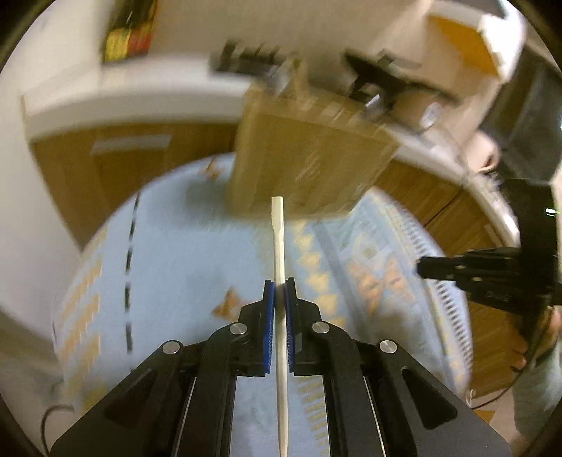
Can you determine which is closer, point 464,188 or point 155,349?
point 155,349

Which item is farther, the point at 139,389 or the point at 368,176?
the point at 368,176

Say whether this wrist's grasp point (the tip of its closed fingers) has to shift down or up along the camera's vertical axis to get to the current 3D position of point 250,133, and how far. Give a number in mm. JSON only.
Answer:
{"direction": "up", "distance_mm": 125}

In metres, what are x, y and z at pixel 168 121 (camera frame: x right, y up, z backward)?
(-0.168, 0.168, -0.261)

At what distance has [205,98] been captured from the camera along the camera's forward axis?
250 mm

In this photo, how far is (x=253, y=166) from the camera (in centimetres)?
20.9

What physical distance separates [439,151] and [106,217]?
1.08 m

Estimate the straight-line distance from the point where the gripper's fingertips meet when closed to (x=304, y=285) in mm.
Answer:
103

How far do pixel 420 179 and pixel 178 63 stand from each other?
771mm

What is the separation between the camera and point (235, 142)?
0.34 metres

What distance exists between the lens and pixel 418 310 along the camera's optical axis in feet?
0.82

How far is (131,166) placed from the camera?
301 mm

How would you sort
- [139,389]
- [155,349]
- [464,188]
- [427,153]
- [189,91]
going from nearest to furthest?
[139,389] → [155,349] → [189,91] → [427,153] → [464,188]

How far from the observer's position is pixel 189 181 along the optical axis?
0.27 meters

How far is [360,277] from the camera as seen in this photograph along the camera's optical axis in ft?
0.84

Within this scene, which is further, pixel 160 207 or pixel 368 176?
pixel 368 176

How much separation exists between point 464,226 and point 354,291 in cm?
93.3

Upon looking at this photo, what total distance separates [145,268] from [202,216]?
92 mm

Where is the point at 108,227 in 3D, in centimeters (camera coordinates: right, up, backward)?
(-20.0, 0.6, -19.3)

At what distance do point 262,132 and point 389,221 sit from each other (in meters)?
0.28

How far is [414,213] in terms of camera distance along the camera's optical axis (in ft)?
2.48

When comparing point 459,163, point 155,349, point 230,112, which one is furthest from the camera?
point 459,163

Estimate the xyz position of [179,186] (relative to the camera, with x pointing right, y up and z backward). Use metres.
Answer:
(-0.135, 0.063, -0.262)

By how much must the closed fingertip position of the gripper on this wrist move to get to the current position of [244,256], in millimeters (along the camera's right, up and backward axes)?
(-39, 10, -99)

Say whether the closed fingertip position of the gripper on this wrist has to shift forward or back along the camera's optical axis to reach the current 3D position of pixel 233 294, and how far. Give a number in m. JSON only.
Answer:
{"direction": "forward", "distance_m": 0.069}

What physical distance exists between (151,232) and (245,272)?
11.5 centimetres

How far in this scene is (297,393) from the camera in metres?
0.15
